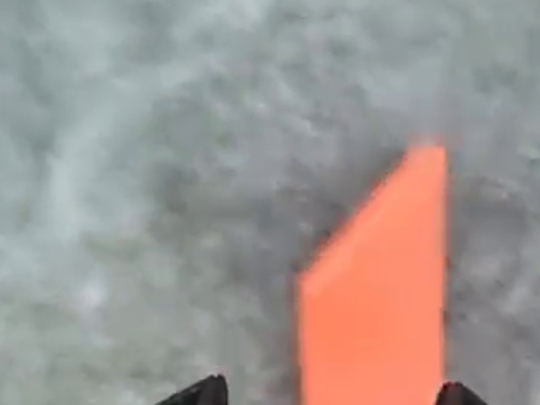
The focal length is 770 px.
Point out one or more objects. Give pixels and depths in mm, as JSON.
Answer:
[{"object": "orange parallelogram", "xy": [373, 322], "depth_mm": 141}]

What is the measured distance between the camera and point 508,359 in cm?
15.6

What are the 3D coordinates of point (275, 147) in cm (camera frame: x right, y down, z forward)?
(0.1, -1.0, 14.3)

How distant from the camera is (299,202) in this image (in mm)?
145

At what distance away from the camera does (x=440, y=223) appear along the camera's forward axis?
0.470 ft

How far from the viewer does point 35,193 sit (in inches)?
5.49

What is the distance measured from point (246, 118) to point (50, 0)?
0.04m

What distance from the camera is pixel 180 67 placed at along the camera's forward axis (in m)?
0.14

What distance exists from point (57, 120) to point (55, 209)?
1.6cm

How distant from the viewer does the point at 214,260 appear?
0.14 m

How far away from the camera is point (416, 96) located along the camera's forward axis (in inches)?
5.68

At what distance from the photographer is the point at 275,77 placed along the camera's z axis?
141mm

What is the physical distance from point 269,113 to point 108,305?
46mm

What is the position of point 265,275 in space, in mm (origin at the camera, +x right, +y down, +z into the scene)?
(-1, 14, 147)

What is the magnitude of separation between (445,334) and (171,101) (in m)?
0.07
